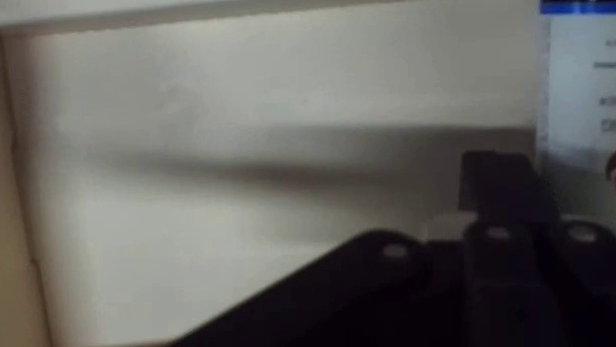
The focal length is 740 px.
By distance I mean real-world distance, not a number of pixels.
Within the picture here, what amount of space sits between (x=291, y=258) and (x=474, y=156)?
0.055m

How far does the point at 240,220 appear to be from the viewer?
187mm

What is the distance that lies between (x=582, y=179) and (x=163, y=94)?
99 mm

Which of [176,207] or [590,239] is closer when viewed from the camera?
[590,239]

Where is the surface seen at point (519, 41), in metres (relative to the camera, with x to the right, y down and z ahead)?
(0.052, -0.032, 0.177)

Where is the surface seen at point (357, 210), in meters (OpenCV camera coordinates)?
(0.013, 0.009, 0.187)

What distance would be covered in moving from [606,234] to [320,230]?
0.257ft

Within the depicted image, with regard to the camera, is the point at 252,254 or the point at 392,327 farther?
the point at 252,254

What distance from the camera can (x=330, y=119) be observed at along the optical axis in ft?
0.595

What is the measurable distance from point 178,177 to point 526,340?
0.366 ft

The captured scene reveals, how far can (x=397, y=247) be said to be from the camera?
0.121m

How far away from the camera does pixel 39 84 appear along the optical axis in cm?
18.0

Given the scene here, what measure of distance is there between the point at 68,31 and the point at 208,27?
0.032 m

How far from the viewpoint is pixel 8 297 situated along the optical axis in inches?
7.06

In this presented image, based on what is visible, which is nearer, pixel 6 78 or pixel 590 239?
pixel 590 239

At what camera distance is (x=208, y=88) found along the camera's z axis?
0.590 feet

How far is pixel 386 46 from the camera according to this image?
6.97 inches

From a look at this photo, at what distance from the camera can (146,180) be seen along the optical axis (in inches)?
7.30

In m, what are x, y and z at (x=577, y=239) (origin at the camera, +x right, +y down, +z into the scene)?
(0.046, 0.011, 0.124)

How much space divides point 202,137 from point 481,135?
0.226 feet

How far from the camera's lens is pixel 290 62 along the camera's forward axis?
17.8cm
